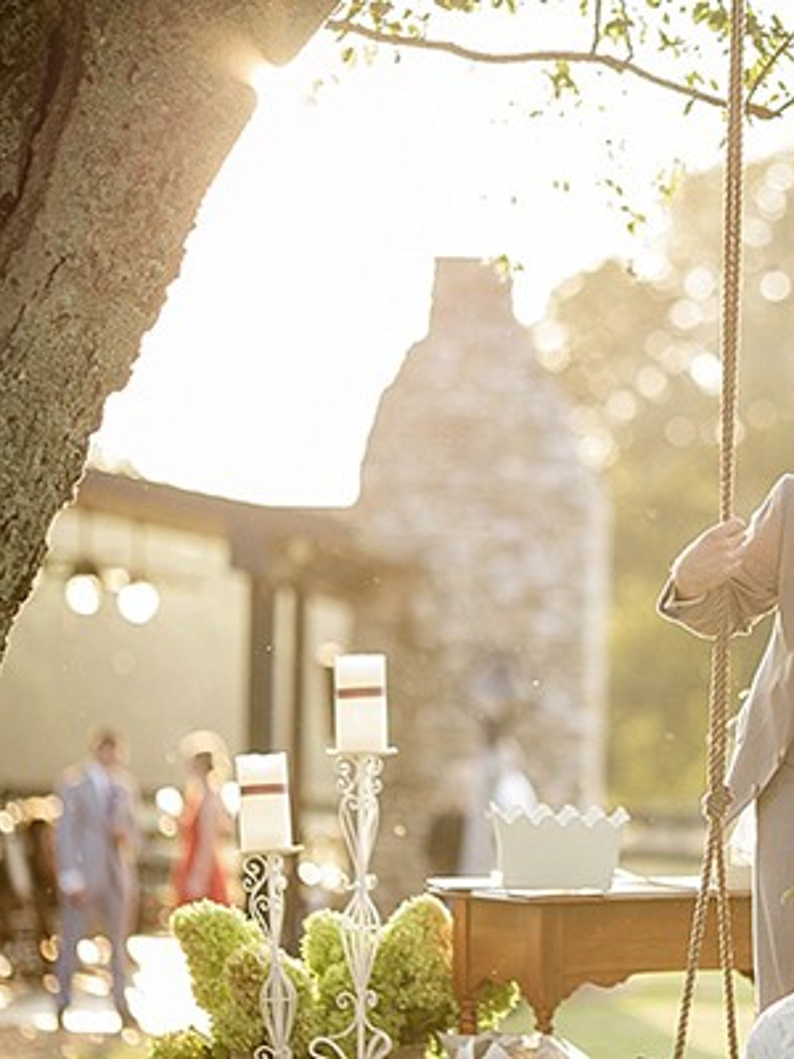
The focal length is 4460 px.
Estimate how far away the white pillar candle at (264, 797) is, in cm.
1059.8
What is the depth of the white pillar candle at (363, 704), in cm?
1059.8
